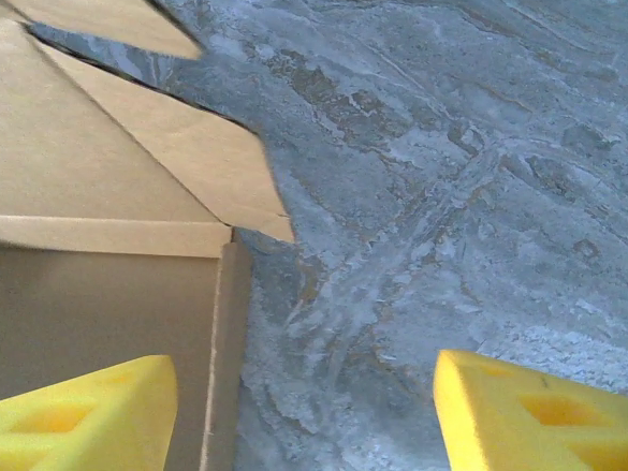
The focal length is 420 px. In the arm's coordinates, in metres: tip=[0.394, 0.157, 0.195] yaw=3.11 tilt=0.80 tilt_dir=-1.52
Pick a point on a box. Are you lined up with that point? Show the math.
Box: pixel (53, 302)
Going straight down, the gripper lands at: (328, 368)
Error right in the picture ≈ -0.185 m
Error up in the picture ≈ 0.044 m
Picture right, in the arm's axes = (cos(yaw), sin(yaw)) = (cos(3.11), sin(3.11)) = (-1.000, 0.032)
Picture up, in the arm's axes = (-sin(yaw), cos(yaw)) = (-0.032, -1.000)
Move = error right × picture right + error up × picture up = -0.185 × (-1.000, 0.032) + 0.044 × (-0.032, -1.000) = (0.184, -0.050) m
Target = tip + move = (0.394, 0.157) + (0.184, -0.050) = (0.578, 0.107) m
Length of the move = √(0.184² + (-0.050)²) = 0.191 m
Lined up (within 0.02 m)? 0.191 ≥ 0.02, so no
